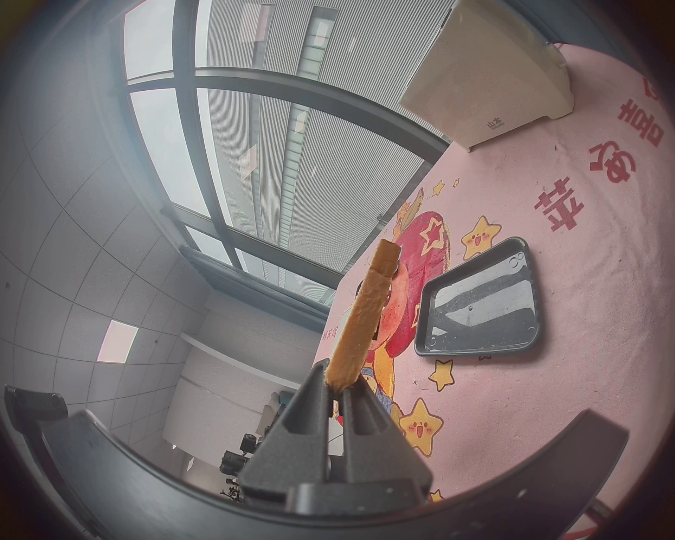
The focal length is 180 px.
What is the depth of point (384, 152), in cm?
70.8
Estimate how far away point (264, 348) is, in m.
3.469
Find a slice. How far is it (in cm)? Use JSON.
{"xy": [350, 353], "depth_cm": 6.5}
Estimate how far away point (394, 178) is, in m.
0.804
